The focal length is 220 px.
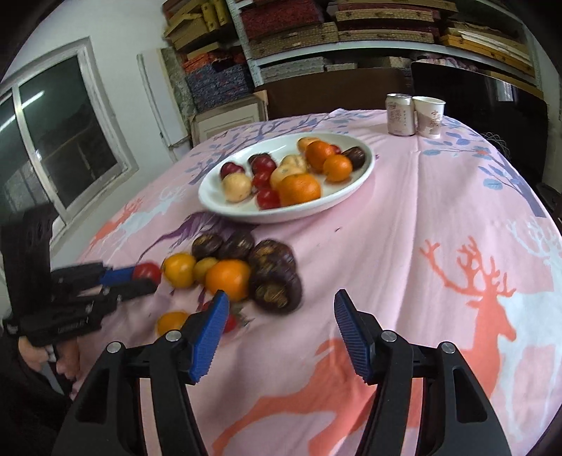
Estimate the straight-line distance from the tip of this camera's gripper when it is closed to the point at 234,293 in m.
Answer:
0.057

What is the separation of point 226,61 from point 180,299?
1.782 metres

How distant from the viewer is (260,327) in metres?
0.155

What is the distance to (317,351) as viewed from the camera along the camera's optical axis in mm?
128

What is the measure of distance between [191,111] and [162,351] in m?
1.838

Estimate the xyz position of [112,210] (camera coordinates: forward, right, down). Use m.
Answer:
(1.025, -1.046, -0.176)

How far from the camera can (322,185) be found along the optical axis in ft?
0.891

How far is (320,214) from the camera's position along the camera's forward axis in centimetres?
24.1

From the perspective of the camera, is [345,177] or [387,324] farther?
[345,177]

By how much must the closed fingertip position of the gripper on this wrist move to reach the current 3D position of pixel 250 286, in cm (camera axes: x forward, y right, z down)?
(3.1, -2.5, 0.0)

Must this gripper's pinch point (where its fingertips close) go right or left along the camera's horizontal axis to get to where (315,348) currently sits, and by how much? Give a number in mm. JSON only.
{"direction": "right", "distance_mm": 21}

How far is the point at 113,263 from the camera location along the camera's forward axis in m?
0.276

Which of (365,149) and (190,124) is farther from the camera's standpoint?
(190,124)

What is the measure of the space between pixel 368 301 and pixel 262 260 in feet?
0.278

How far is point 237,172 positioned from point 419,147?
32.4 cm

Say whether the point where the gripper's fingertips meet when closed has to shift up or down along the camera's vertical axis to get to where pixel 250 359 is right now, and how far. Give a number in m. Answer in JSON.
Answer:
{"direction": "down", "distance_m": 0.049}

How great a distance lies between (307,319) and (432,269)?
10.9 centimetres

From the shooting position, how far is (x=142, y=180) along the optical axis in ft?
3.924

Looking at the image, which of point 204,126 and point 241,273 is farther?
point 204,126

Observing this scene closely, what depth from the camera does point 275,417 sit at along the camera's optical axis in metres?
0.099

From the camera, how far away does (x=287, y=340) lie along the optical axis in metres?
0.140

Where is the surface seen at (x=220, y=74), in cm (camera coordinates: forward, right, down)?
(116.6, -44.1, -117.8)

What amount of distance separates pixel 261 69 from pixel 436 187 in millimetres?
1352

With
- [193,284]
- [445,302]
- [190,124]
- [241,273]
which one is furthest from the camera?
[190,124]

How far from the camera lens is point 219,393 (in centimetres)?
11.8

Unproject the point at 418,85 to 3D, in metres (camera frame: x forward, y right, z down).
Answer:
(0.701, 0.671, -0.756)

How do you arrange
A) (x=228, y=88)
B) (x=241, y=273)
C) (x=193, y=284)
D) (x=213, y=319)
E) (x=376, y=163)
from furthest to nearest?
(x=228, y=88), (x=376, y=163), (x=193, y=284), (x=241, y=273), (x=213, y=319)
